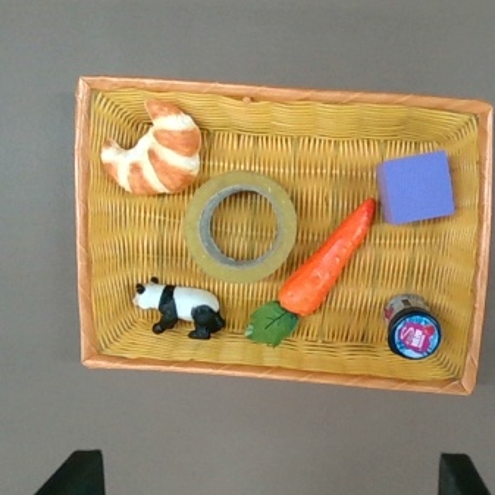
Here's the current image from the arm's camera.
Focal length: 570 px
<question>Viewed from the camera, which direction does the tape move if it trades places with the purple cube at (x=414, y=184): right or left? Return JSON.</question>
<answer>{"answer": "right"}</answer>
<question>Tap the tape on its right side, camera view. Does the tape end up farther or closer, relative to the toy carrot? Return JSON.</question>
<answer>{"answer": "farther"}</answer>
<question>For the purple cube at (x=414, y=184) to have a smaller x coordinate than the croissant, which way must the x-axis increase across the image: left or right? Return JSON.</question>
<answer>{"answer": "left"}</answer>
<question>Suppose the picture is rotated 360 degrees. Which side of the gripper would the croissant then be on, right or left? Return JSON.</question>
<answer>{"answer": "left"}</answer>
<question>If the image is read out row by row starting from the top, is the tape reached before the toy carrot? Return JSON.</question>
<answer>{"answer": "yes"}</answer>
